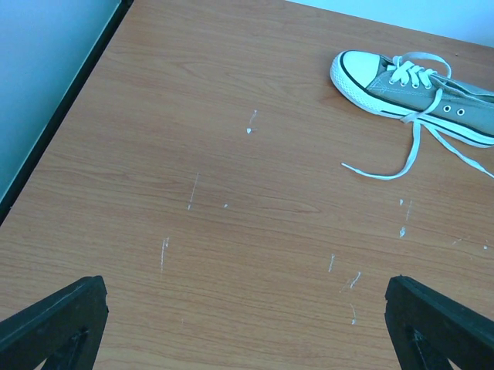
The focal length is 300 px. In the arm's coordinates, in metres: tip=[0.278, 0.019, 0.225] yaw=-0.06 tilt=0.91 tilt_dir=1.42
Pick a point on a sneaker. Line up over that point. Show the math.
Sneaker: at (394, 88)
Going straight down, the gripper lands at: (221, 324)
Gap right in the image ≈ 0.211 m
Gap up in the image ≈ 0.278 m
Image right, in the arm's axes = (cos(yaw), sin(yaw)) = (cos(-0.06), sin(-0.06)) = (0.998, -0.060)
Image up, in the arm's axes = (-sin(yaw), cos(yaw)) = (0.060, 0.998)
Move = gap right × image right + gap up × image up = 0.211 × (0.998, -0.060) + 0.278 × (0.060, 0.998) = (0.227, 0.265) m
Target = tip + move = (0.278, 0.019) + (0.227, 0.265) = (0.505, 0.284) m
Length of the move = √(0.227² + 0.265²) = 0.349 m
Lined up to begin with (within 0.02 m)? 0.349 ≥ 0.02, so no
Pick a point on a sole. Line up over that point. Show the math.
Sole: at (352, 92)
Going straight down, the gripper lands at: (221, 324)
Gap right in the image ≈ 0.165 m
Gap up in the image ≈ 0.286 m
Image right, in the arm's axes = (cos(yaw), sin(yaw)) = (cos(-0.06), sin(-0.06)) = (0.998, -0.060)
Image up, in the arm's axes = (-sin(yaw), cos(yaw)) = (0.060, 0.998)
Move = gap right × image right + gap up × image up = 0.165 × (0.998, -0.060) + 0.286 × (0.060, 0.998) = (0.182, 0.276) m
Target = tip + move = (0.278, 0.019) + (0.182, 0.276) = (0.460, 0.295) m
Length of the move = √(0.182² + 0.276²) = 0.331 m
Lined up to begin with (within 0.02 m)? 0.331 ≥ 0.02, so no
